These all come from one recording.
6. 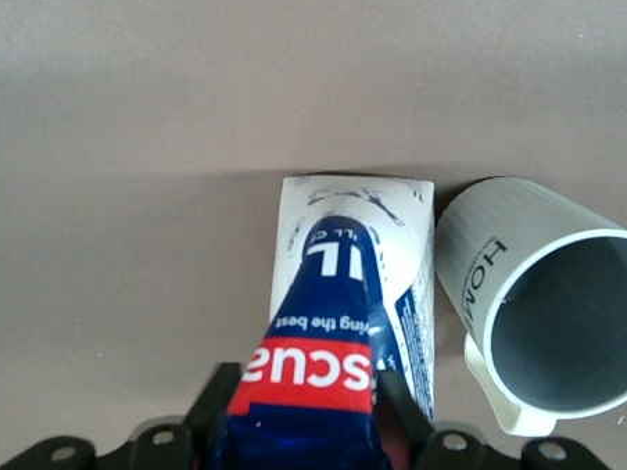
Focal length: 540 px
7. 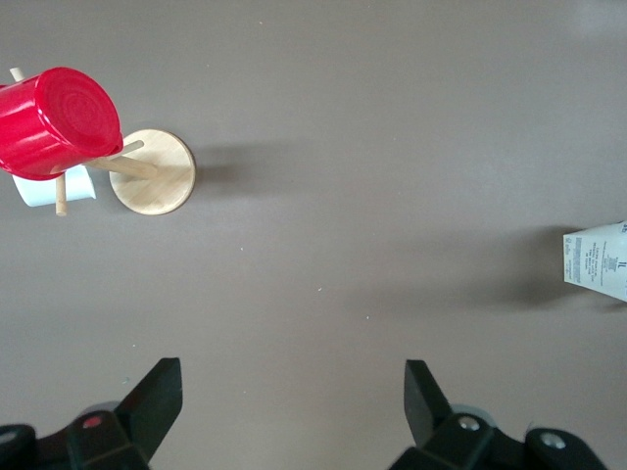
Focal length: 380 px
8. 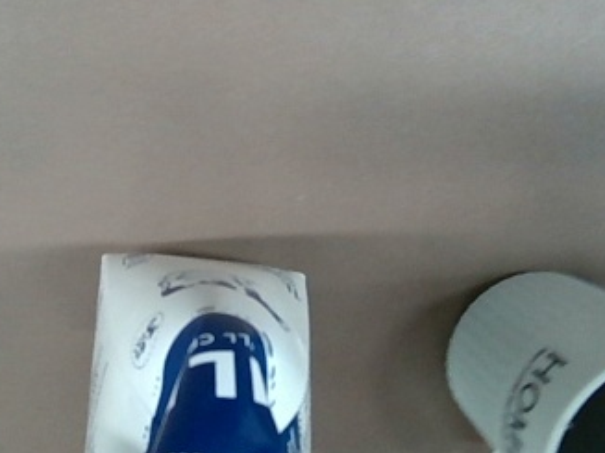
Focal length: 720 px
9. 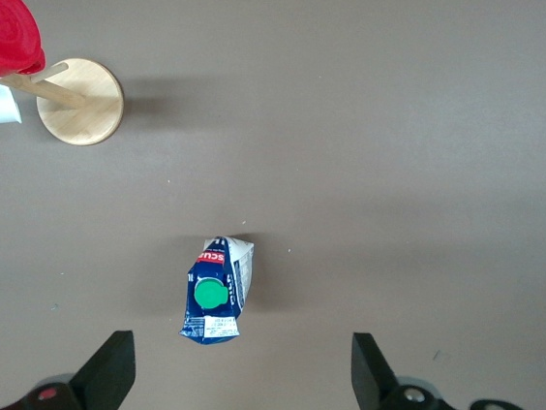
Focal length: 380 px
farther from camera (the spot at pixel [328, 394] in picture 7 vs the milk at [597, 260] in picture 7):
The spot at pixel [328, 394] in picture 7.
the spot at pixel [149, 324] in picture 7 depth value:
581 mm.
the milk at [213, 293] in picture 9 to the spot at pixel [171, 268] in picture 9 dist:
211 mm.
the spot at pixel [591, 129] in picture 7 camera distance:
546 mm.
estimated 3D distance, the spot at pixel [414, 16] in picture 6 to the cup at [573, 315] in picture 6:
168 mm.
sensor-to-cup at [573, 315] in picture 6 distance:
264 mm.
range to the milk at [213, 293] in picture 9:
401 mm.
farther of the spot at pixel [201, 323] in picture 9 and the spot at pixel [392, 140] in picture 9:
The spot at pixel [392, 140] in picture 9.
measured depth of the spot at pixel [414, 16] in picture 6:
252 mm.
